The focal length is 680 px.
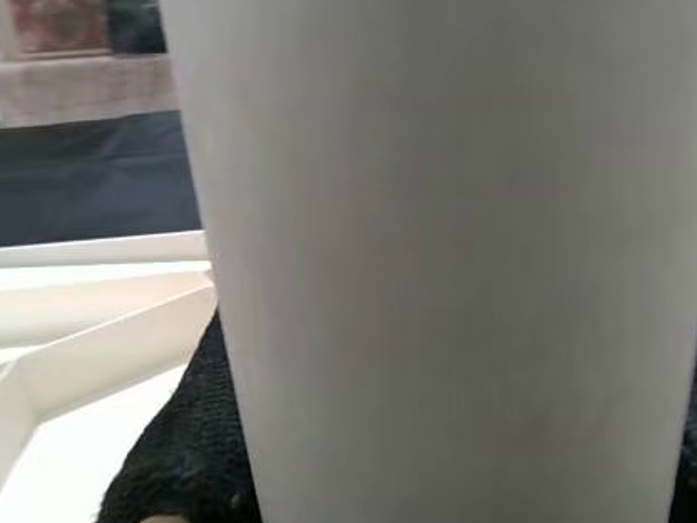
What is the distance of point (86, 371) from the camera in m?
0.33

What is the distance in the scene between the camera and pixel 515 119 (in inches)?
1.84

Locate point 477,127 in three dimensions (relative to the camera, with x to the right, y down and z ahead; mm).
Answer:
(9, -9, 46)

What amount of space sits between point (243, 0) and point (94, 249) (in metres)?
0.39

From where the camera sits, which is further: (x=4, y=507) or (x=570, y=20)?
(x=4, y=507)

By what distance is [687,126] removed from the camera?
0.05m

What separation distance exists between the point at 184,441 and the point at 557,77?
0.04m

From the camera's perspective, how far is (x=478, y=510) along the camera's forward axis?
54mm

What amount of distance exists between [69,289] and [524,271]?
376 mm

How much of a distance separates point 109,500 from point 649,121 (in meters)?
0.05

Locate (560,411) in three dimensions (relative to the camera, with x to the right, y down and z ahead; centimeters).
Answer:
(1.7, 1.2, 5.5)

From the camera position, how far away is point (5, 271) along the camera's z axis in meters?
0.41

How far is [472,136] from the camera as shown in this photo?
4.7 cm

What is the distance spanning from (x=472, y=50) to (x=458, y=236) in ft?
0.04

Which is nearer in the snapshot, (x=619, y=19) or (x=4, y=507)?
(x=619, y=19)

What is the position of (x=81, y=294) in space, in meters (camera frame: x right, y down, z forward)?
(-0.151, 0.019, 0.385)

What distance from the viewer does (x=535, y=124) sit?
0.05 m

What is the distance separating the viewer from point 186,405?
0.07 metres

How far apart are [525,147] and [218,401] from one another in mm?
39

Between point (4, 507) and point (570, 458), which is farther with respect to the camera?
point (4, 507)

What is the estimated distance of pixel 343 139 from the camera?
0.05 metres
